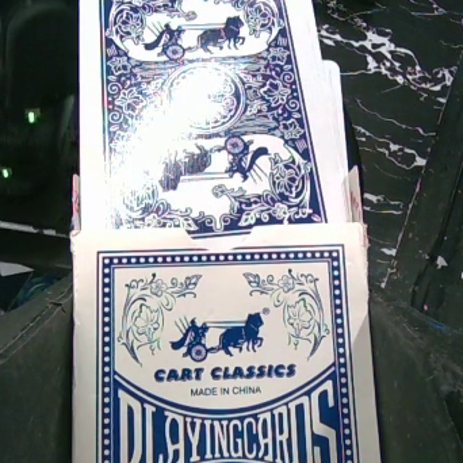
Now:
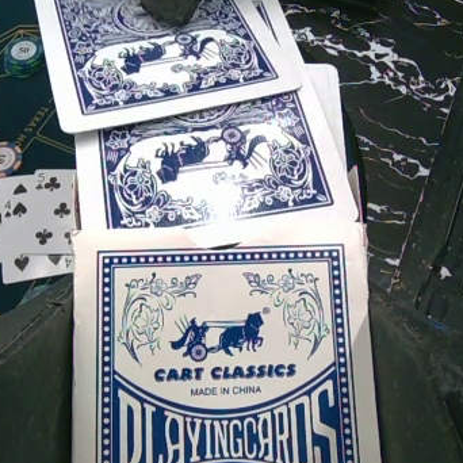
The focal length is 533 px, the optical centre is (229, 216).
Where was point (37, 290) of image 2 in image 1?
[34, 282]
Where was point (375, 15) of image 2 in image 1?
[372, 5]
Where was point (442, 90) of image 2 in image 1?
[438, 79]
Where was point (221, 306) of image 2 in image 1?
moved
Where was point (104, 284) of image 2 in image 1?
moved
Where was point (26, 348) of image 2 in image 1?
on the gripper
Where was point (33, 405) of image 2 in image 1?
on the gripper
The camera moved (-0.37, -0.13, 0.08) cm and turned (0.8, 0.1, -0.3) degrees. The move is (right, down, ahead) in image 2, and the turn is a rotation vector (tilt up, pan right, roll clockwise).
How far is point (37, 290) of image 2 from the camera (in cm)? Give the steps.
In image 1: (34, 282)
Lens distortion: small
Without the rotation = (34, 282) rotated by (-0.8, -0.1, 0.3) degrees = (32, 289)
Shift in x = 32 − 37 = -5 px, too small to triangulate
Depth ≈ 45.4 cm
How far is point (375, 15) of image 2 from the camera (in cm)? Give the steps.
In image 1: (372, 5)
Lens distortion: small
Without the rotation = (372, 5) rotated by (-0.8, -0.1, 0.3) degrees = (371, 14)
Shift in x = 371 − 375 = -4 px, too small to triangulate
Depth ≈ 62.2 cm
